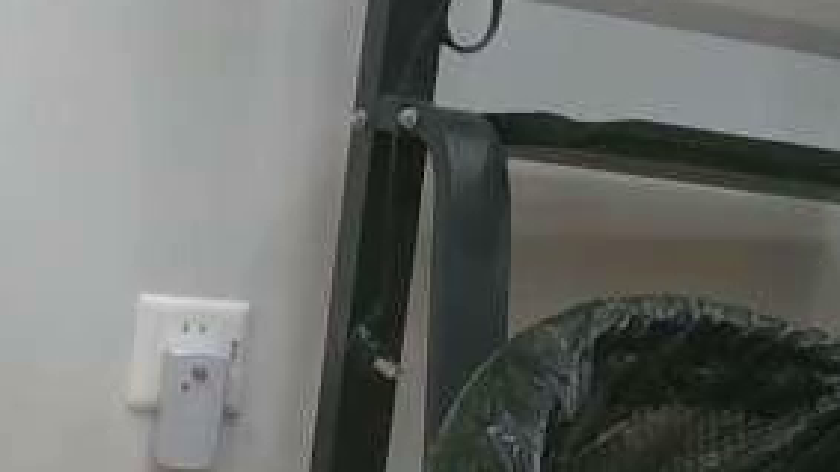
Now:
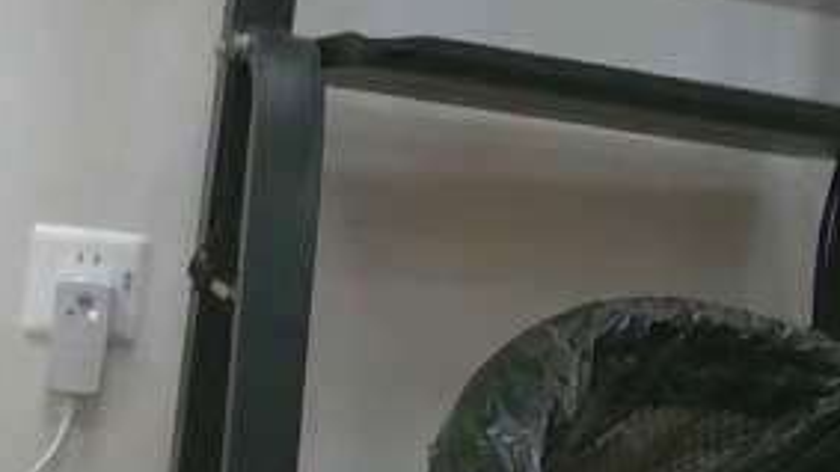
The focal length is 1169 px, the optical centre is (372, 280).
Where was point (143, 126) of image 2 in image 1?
[248, 191]
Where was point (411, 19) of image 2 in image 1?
[507, 78]
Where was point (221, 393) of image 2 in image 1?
[363, 470]
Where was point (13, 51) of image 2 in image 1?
[118, 117]
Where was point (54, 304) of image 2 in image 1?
[162, 376]
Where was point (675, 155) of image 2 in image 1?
[748, 208]
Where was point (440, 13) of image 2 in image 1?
[534, 72]
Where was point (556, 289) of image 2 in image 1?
hidden
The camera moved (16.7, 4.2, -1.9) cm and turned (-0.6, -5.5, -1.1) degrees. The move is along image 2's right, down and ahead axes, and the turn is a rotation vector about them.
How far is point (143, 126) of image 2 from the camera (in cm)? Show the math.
In image 1: (248, 191)
Lens distortion: small
Corrected for the turn = (248, 191) rotated by (0.6, 5.5, 1.1) degrees = (362, 178)
Parallax in x = 362 - 143 = 219 px
Pixels from centre = 362 - 372 = -10 px
Depth = (focal length · move right - pixels from centre · move ahead) / parallax = (1169 · 16.7 - (-10) · (-1.9)) / 219 = (19522.3 - 19) / 219 = 19503.3 / 219 = 89.1 cm
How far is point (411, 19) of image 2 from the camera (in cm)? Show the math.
In image 1: (507, 78)
Lens distortion: small
Corrected for the turn = (507, 78) rotated by (0.6, 5.5, 1.1) degrees = (627, 66)
Parallax in x = 627 - 411 = 216 px
Pixels from centre = 627 - 372 = 255 px
Depth = (focal length · move right - pixels from centre · move ahead) / parallax = (1169 · 16.7 - 255 · (-1.9)) / 216 = (19522.3 - (-484.5)) / 216 = 20006.8 / 216 = 92.6 cm
